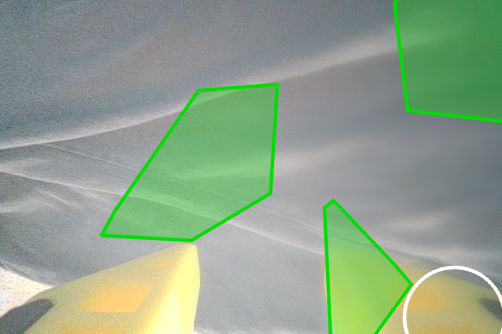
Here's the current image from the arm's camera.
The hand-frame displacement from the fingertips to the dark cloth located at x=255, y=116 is 0.1 in to the left, 0.2 in up and 3.1 in forward.
